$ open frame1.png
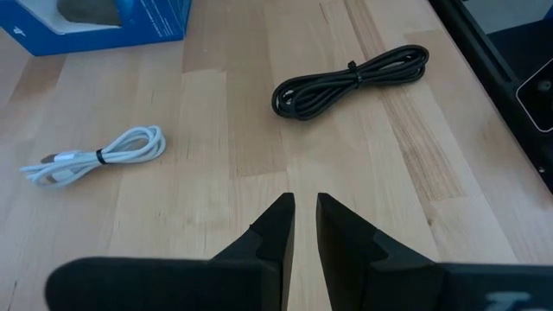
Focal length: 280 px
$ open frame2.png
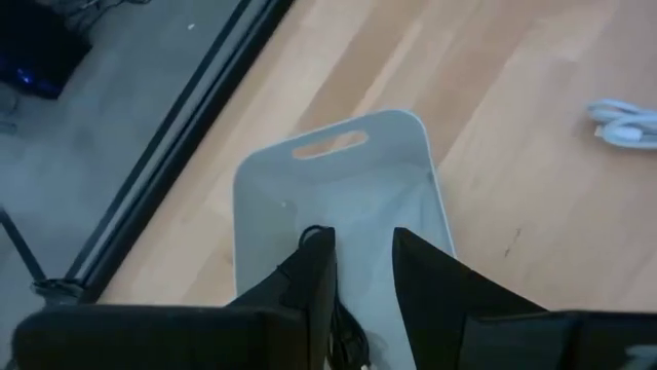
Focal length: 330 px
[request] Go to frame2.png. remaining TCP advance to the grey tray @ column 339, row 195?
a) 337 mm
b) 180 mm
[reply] b) 180 mm
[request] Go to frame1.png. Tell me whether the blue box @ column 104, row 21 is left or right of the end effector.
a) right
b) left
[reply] b) left
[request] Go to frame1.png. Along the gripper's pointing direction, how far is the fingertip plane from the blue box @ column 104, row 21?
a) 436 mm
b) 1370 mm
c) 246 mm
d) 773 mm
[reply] c) 246 mm
